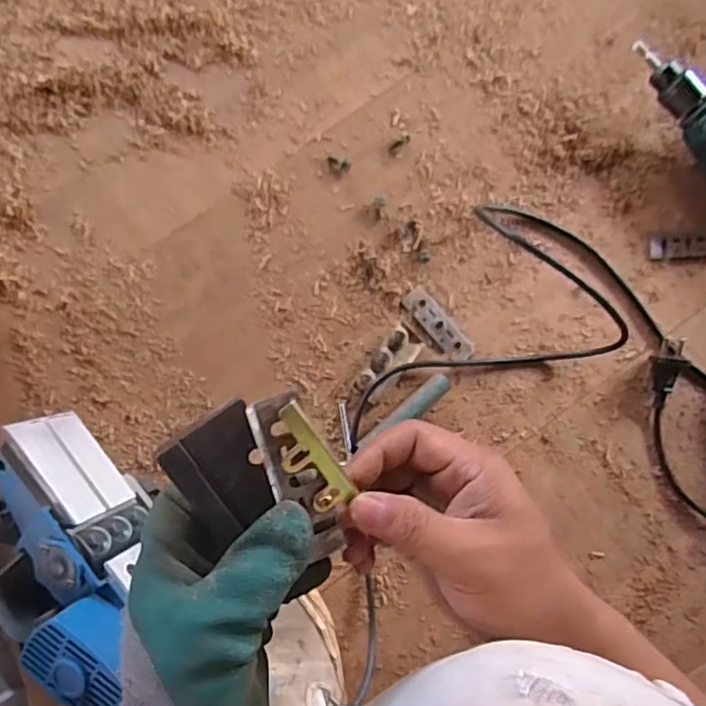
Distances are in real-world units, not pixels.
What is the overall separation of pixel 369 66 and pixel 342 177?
104 mm

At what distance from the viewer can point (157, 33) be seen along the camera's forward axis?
1.999 feet

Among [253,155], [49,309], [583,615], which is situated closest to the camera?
[583,615]

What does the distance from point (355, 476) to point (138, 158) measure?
41.9 cm

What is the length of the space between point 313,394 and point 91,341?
0.203 metres

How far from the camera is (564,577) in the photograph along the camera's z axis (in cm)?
29.0

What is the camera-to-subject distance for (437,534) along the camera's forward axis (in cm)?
27.2

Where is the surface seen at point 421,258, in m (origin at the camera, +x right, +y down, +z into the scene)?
(0.059, -0.077, 0.621)

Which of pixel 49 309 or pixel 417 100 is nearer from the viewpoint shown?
pixel 49 309

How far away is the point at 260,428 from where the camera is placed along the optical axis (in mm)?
272

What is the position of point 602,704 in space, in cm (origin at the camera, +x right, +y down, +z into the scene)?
(7.7, 11.1, 18.5)

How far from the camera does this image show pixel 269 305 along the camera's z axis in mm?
589

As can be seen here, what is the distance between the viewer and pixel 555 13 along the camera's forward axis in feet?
2.248

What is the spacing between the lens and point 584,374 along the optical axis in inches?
24.83

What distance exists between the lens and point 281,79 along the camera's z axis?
0.626m

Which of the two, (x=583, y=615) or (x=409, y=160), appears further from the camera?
(x=409, y=160)

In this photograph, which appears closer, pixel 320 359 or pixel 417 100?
pixel 320 359

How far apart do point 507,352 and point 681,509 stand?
229 millimetres

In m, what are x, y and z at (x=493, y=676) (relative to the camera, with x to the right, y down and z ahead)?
(0.049, 0.115, 0.207)

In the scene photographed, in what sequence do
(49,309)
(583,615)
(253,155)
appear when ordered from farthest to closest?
(253,155) > (49,309) > (583,615)

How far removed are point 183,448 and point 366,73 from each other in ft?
1.576

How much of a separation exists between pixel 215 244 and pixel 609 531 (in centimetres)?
46.0

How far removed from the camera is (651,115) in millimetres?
686
